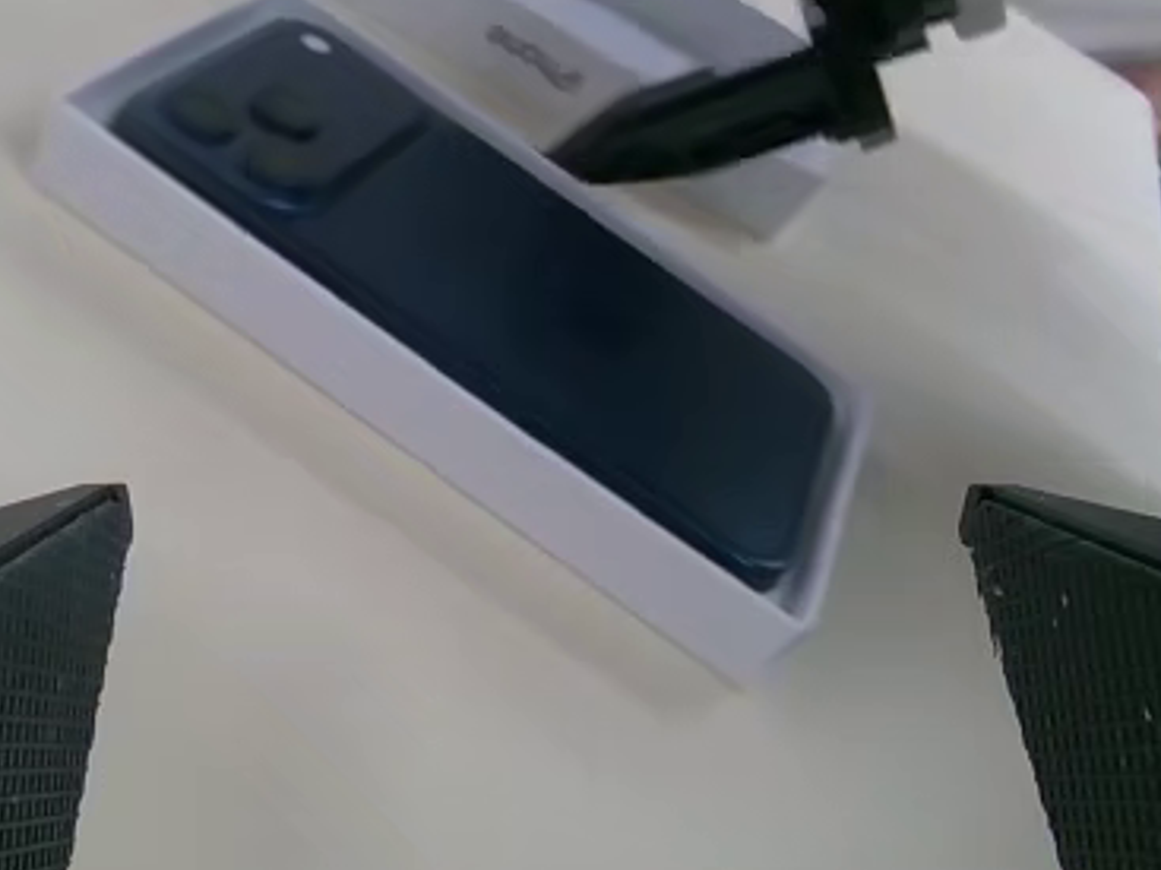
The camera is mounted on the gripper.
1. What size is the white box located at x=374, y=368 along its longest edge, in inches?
6.5
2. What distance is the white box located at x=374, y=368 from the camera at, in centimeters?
23.1
